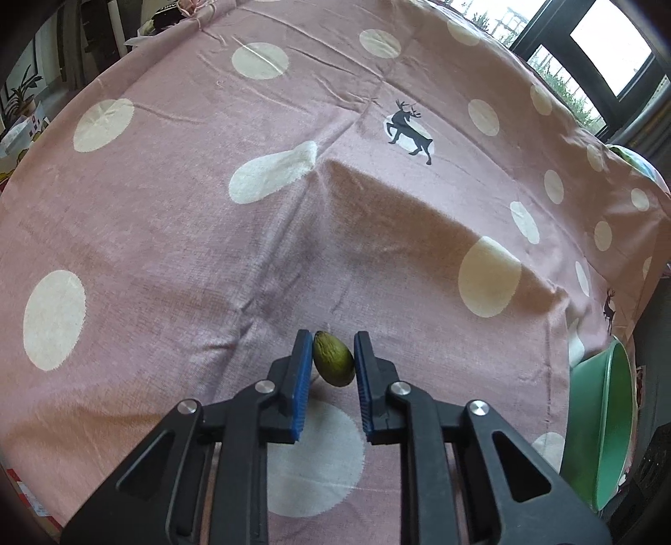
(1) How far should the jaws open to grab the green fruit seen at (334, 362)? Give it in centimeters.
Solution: 1.7
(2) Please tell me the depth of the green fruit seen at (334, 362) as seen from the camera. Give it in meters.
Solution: 0.109
